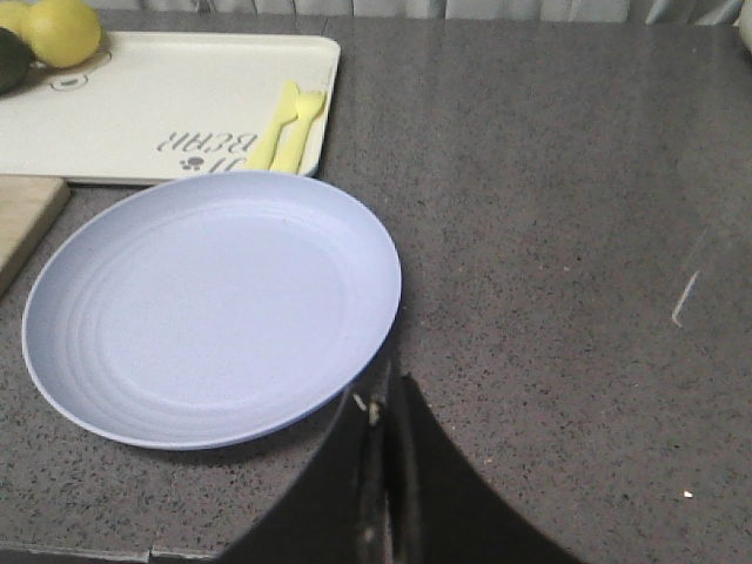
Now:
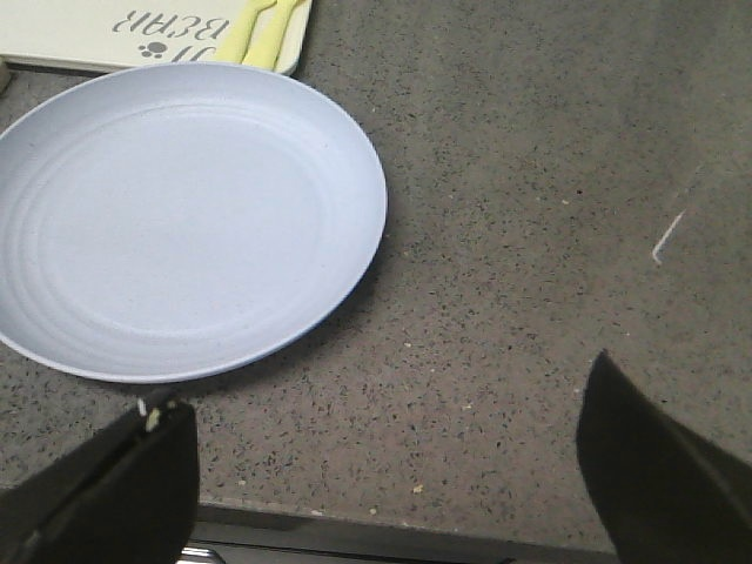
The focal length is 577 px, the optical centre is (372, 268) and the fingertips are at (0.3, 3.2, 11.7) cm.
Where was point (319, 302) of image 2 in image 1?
[344, 370]
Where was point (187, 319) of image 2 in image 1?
[227, 391]
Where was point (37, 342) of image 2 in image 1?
[96, 419]
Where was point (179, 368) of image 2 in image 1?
[222, 435]
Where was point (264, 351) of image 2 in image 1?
[298, 415]
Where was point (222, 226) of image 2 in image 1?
[256, 308]
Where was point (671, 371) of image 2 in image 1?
[681, 418]
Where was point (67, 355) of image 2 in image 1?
[123, 429]
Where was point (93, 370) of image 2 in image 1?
[147, 440]
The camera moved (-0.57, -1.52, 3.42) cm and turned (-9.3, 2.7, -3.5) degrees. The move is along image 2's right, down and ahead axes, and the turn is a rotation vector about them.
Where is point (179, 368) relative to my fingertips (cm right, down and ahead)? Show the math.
Same point in image 1: (222, 435)
Lens distortion: small
Corrected for the turn = (222, 435) rotated by (9.3, -2.7, 3.5) degrees = (191, 329)
Parallax in y = 329 - 368 = -39 px
Pixels from centre = 329 - 268 = 61 px
Depth = (focal length * move down - pixels from centre * move ahead) / parallax = (577 * (-1.52) - 61 * 3.42) / (-39) = (-877.04 - 208.62) / (-39) = -1085.66 / (-39) = 27.8 cm
Right of the camera = (x - centre x) * depth / focal length = (179 - 372) * 27.8 / 577 = -9.3 cm
Down from the camera = (y - centre y) * depth / focal length = (368 - 268) * 27.8 / 577 = 4.8 cm
From the fingertips = (right, down, depth) - fingertips = (-9.3, 4.8, 27.8) - (0.3, 3.2, 11.7) = (-9.6, 1.6, 16.1) cm
Between the fingers? no
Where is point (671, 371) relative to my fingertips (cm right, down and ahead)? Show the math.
Same point in image 1: (681, 418)
Lens distortion: small
Corrected for the turn = (681, 418) rotated by (9.3, -2.7, 3.5) degrees = (632, 336)
Parallax in x = 632 - 671 = -39 px
Pixels from centre = 632 - 372 = 260 px
Depth = (focal length * move right - pixels from centre * move ahead) / parallax = (577 * (-0.57) - 260 * 3.42) / (-39) = (-328.89 - 889.2) / (-39) = -1218.09 / (-39) = 31.2 cm
Right of the camera: about 15.9 cm
Down from the camera: about 5.5 cm
From the fingertips = (right, down, depth) - fingertips = (15.9, 5.5, 31.2) - (0.3, 3.2, 11.7) = (15.6, 2.3, 19.5) cm
Between the fingers? no
